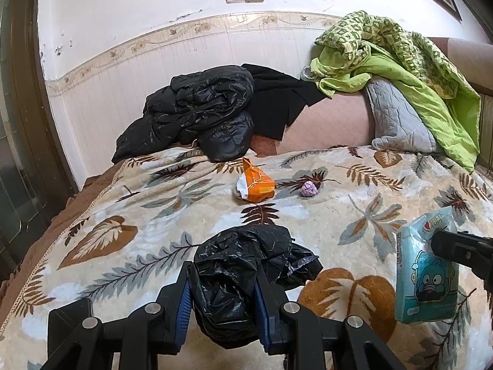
(1) Work out how far the purple wad is from the camera's viewpoint.
Solution: About 35.5 centimetres.
(2) What does the orange wrapper measure across?
Solution: About 6.5 centimetres.
(3) Do you think the orange wrapper or the black bag is closer to the camera?
Solution: The black bag.
(4) What's the depth to the bed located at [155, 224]?
Solution: About 36.6 centimetres.
